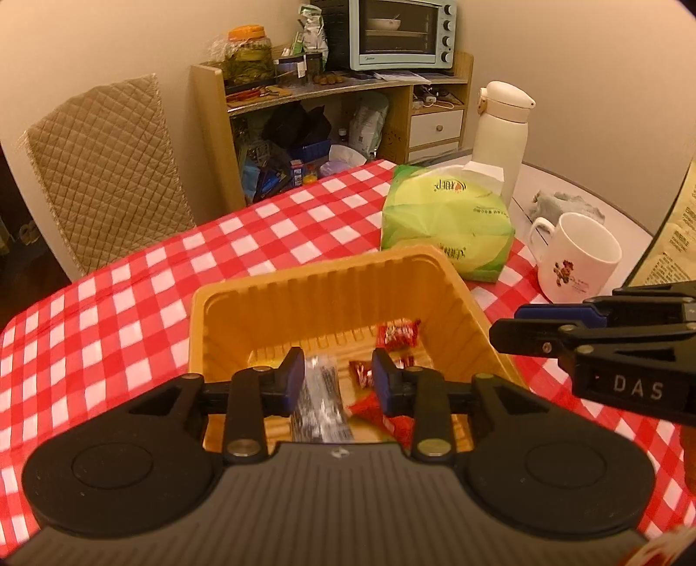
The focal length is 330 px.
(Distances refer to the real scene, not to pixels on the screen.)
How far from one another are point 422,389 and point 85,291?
43.3 cm

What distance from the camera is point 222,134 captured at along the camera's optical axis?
726 mm

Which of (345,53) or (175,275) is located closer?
(175,275)

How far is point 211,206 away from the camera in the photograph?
47.82 inches

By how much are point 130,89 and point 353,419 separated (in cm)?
94.8

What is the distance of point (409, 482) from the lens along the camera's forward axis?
50 millimetres

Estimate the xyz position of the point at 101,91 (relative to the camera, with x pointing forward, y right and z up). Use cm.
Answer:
(59.5, -65.0, 50.1)

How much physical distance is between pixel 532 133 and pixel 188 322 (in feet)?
3.729

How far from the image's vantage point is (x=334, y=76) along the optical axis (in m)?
0.845

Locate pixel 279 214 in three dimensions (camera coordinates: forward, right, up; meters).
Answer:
(0.431, -0.081, 0.081)

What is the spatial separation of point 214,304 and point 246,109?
2.064ft

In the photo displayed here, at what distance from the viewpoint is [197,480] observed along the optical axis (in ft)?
0.153

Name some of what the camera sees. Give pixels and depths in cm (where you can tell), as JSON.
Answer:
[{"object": "dark clear-wrapped bar", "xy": [322, 392]}, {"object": "orange plastic tray", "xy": [330, 278], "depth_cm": 26.5}, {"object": "white mug", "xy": [573, 257], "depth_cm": 25.7}, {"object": "quilted chair", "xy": [104, 165], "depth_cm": 70.5}, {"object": "green tissue pack", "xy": [443, 227], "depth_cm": 29.9}, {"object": "white flask", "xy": [500, 130], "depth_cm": 32.8}]

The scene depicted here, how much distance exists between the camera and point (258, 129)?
1.090 meters

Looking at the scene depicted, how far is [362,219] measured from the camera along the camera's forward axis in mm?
419

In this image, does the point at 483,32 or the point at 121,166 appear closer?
the point at 121,166

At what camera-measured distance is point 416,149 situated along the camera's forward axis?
3.505ft

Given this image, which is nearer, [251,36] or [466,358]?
[466,358]
